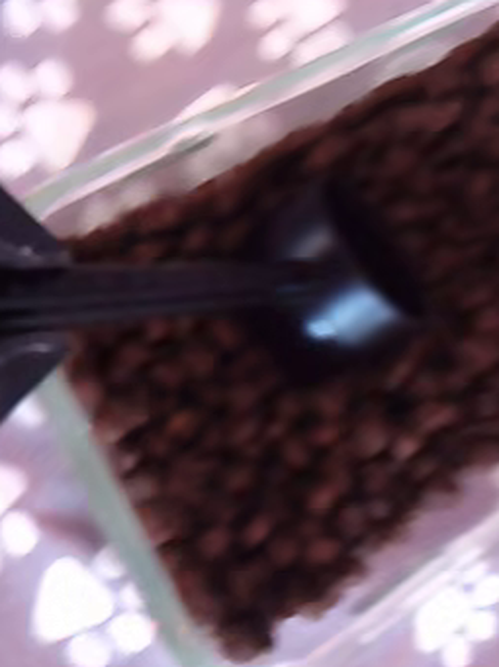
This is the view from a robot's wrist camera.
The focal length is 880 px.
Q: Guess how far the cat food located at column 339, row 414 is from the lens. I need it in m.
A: 0.217
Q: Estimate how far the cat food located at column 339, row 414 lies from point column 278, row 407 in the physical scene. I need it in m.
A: 0.016
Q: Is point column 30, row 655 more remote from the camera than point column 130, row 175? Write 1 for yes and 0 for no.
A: 1
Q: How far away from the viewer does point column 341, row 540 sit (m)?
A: 0.207
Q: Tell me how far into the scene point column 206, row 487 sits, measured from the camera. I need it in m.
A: 0.197
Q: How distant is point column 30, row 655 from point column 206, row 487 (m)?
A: 0.073
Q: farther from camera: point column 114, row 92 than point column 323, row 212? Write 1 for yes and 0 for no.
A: 1
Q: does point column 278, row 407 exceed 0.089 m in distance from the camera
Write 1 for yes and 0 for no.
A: 1
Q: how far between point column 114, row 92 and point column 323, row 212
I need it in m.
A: 0.084
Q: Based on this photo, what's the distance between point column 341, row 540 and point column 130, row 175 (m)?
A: 0.095
